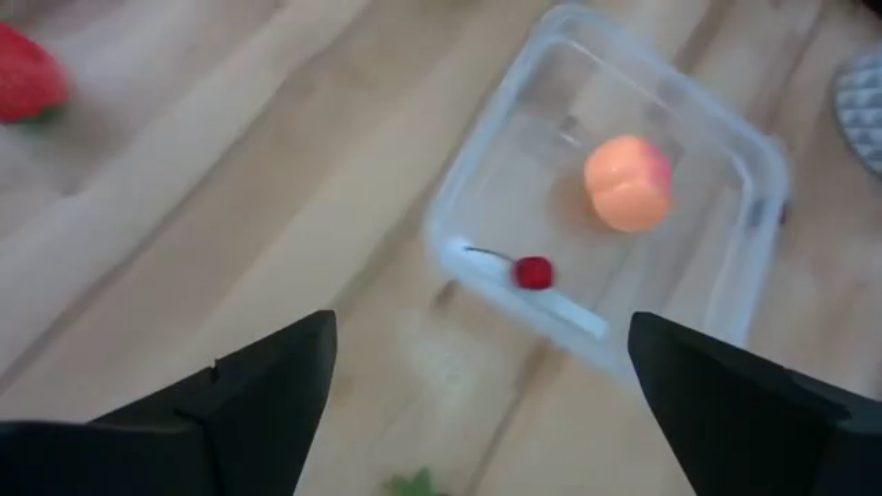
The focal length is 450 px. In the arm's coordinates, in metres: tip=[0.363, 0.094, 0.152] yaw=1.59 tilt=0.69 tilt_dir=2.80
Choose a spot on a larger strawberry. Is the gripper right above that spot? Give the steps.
Larger strawberry: at (32, 75)
Where the gripper would land: (390, 362)
Offset right in the image ≈ -0.173 m
Offset up in the image ≈ 0.122 m
Image right, in the arm's axes = (cos(yaw), sin(yaw)) = (cos(1.59), sin(1.59)) = (-0.019, 1.000)
Image up, in the arm's axes = (-sin(yaw), cos(yaw)) = (-1.000, -0.019)
Move = offset right × image right + offset up × image up = -0.173 × (-0.019, 1.000) + 0.122 × (-1.000, -0.019) = (-0.119, -0.175) m
New position = tip + move = (0.363, 0.094) + (-0.119, -0.175) = (0.244, -0.081) m
Distance to move = √((-0.119)² + (-0.175)²) = 0.212 m
Lined up (within 0.02 m)? 0.212 ≥ 0.02, so no
